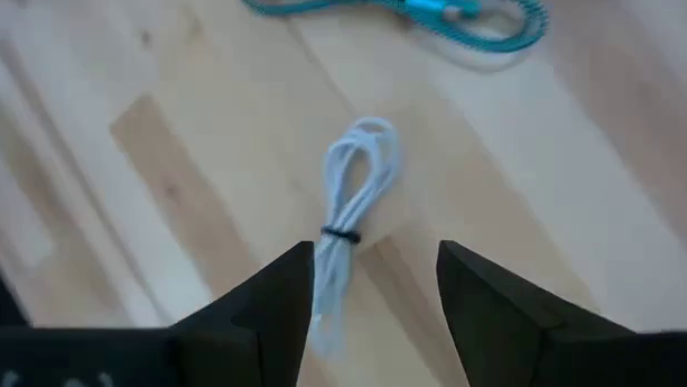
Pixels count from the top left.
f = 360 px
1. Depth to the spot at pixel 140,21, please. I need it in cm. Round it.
22 cm.
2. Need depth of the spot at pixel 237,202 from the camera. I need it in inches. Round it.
8 in.
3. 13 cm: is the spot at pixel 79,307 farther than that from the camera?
Yep.
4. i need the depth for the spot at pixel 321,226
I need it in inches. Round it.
8 in.
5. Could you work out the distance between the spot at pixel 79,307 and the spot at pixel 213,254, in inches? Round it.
5 in.
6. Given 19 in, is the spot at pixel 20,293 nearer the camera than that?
Yep.
